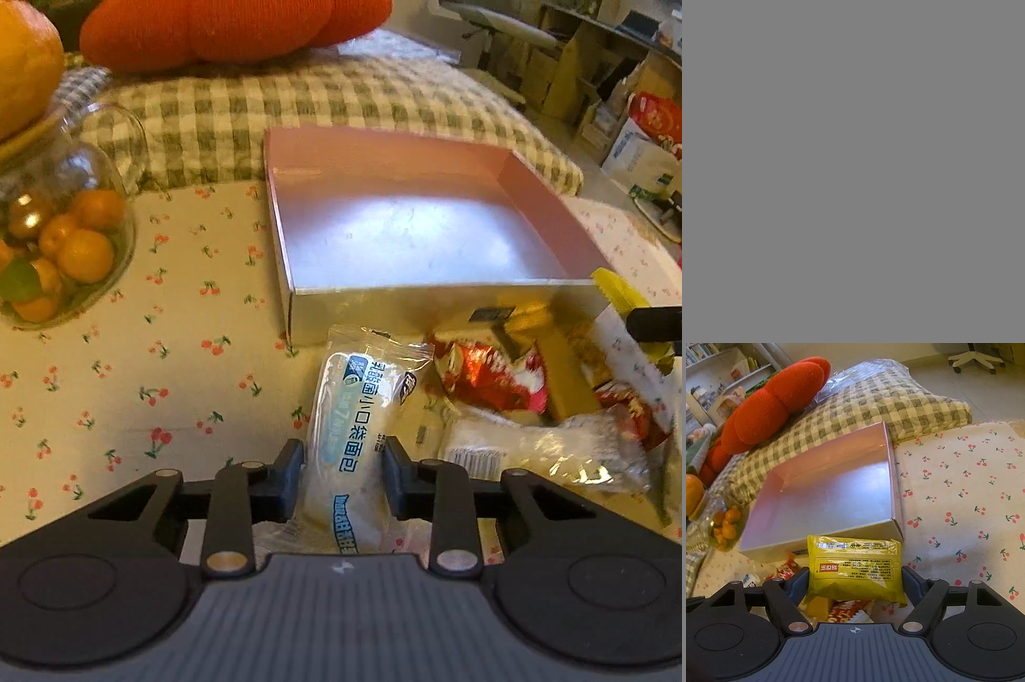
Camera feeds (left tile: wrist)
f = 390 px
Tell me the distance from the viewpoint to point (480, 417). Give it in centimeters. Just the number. 18.8
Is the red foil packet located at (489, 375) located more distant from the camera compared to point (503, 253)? no
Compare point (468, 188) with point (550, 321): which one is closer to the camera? point (550, 321)
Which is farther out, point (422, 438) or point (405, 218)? point (405, 218)
